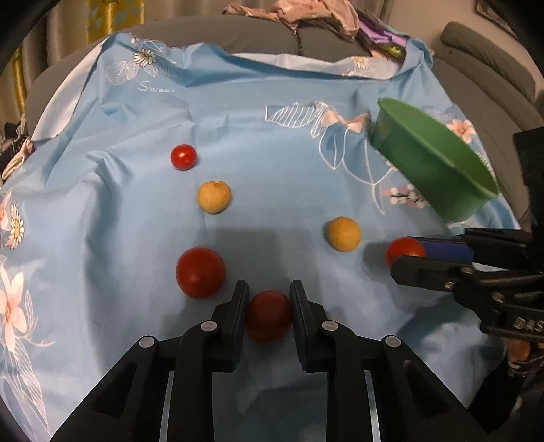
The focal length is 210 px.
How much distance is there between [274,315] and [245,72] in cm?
51.7

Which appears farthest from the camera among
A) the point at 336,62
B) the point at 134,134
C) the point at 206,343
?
the point at 336,62

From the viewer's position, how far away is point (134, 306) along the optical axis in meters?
0.108

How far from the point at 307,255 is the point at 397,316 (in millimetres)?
85

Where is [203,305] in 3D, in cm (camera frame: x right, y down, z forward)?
(-4.3, 4.6, 12.1)

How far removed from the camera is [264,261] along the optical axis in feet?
0.477

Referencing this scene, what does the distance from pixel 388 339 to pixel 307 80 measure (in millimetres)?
569

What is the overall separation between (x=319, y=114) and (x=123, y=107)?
0.315 meters

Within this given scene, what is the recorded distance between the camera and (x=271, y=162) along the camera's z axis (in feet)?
0.692

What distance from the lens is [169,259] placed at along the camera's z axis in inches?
5.35

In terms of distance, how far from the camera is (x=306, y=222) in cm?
16.9

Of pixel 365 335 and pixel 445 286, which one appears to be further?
pixel 365 335

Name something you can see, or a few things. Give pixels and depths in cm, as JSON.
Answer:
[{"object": "cloth", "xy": [289, 190], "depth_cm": 18.9}]

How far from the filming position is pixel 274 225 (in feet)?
0.540

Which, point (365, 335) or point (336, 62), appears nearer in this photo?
point (365, 335)

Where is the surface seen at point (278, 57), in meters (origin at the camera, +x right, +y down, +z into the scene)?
(0.018, -0.433, 0.382)

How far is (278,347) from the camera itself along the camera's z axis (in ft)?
0.369

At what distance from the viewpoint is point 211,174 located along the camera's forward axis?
0.627 ft
